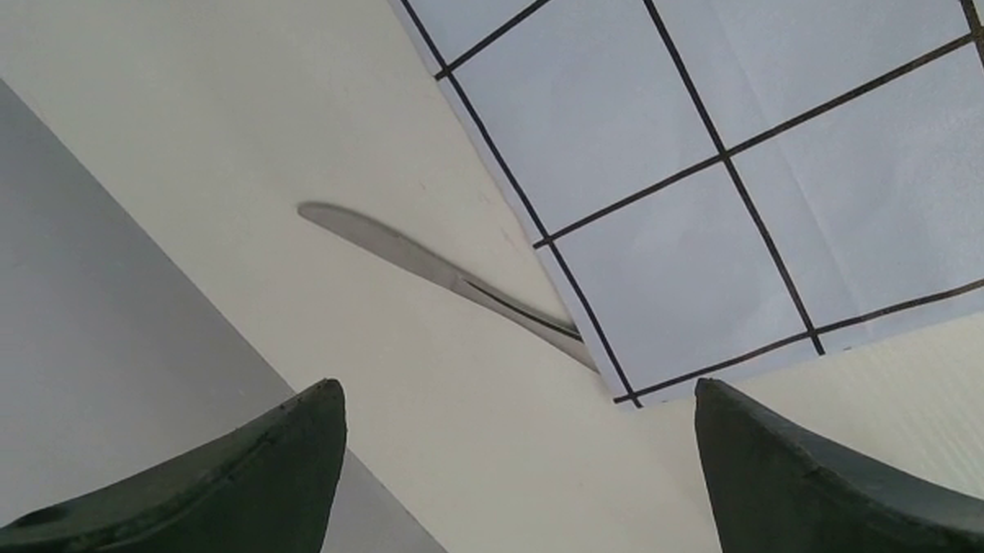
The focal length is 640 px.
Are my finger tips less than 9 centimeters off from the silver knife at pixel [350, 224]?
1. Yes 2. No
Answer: 2. No
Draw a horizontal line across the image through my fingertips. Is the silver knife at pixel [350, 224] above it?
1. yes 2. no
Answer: 1. yes
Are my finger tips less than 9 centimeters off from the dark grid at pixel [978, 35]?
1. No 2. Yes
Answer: 1. No
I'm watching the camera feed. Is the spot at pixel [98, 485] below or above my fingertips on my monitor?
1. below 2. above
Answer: 1. below
